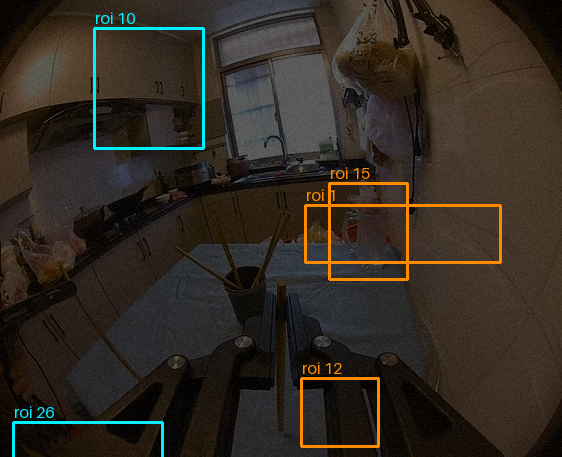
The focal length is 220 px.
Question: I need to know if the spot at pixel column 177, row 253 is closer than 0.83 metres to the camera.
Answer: no

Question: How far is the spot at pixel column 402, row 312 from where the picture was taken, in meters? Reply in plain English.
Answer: Looking through the camera, the spot at pixel column 402, row 312 is about 0.37 metres away.

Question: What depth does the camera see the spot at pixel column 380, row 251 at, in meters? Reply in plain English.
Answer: By my estimate, the spot at pixel column 380, row 251 is 0.51 metres from the camera.

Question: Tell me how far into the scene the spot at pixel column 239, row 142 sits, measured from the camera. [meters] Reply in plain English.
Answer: From the viewpoint of this photo, the spot at pixel column 239, row 142 is 2.14 metres away.

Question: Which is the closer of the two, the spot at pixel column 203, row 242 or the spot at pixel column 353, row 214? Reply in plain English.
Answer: Of the spot at pixel column 203, row 242 and the spot at pixel column 353, row 214, the camera is closer to the spot at pixel column 353, row 214.

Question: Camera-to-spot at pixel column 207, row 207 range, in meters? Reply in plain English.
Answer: The camera sees the spot at pixel column 207, row 207 at a depth of 1.81 metres.

